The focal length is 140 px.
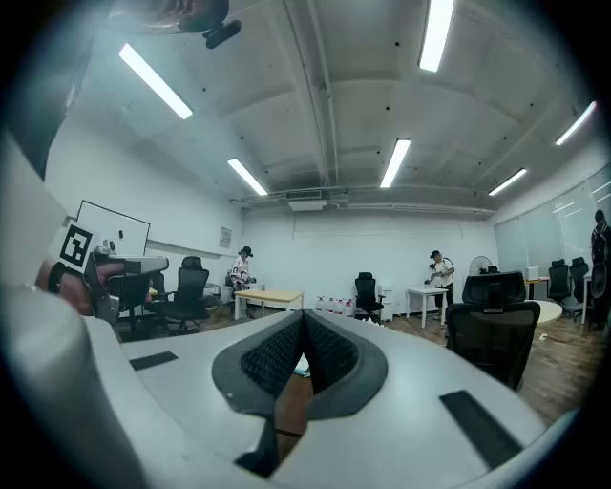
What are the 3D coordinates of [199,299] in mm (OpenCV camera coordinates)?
(-1434, 786, 1609)

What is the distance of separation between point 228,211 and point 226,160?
1.601 metres

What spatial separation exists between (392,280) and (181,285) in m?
4.392

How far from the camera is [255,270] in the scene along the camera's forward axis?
13.672 ft

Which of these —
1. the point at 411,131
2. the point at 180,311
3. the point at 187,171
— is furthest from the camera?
the point at 187,171

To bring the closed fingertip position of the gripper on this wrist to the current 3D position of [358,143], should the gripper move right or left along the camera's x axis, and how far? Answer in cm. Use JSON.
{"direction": "right", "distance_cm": 109.8}

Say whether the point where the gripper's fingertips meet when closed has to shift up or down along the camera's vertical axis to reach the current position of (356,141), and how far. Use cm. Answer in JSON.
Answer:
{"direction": "up", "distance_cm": 206.7}

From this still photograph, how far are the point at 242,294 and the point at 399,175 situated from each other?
460.2 centimetres

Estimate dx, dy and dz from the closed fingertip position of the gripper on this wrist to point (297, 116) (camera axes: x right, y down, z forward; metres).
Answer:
(-0.122, -2.104, 1.809)

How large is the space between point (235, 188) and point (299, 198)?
6.464 feet

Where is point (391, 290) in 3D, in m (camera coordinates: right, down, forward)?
(2.033, 1.164, 2.987)

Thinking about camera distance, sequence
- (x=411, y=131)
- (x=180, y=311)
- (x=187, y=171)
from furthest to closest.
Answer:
(x=187, y=171)
(x=411, y=131)
(x=180, y=311)

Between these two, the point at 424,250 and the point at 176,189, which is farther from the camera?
the point at 424,250

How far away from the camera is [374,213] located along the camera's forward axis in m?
3.744

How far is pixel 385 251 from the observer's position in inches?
136.31

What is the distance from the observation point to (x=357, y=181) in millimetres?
3804

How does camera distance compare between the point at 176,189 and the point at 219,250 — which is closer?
the point at 176,189

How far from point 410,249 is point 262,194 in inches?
158.07

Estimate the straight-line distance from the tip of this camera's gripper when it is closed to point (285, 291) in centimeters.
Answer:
273.1

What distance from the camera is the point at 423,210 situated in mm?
3147

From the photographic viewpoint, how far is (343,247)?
3.746 meters

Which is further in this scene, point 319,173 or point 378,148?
point 319,173

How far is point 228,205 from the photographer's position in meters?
3.946

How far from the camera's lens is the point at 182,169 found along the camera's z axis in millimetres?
2405

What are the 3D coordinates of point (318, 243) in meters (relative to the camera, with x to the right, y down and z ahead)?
(0.360, 0.048, 3.928)

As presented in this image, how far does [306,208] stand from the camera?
3899 millimetres

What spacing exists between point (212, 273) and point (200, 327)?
1654mm
